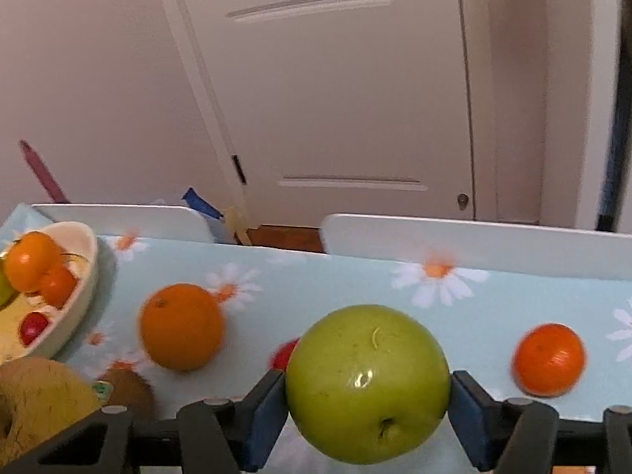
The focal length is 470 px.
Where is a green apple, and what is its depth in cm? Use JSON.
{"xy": [368, 381], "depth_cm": 11.9}
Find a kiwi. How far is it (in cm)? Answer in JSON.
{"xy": [128, 388], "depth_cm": 24.4}
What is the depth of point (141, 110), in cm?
114.9
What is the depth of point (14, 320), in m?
0.35
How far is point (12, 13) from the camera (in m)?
0.69
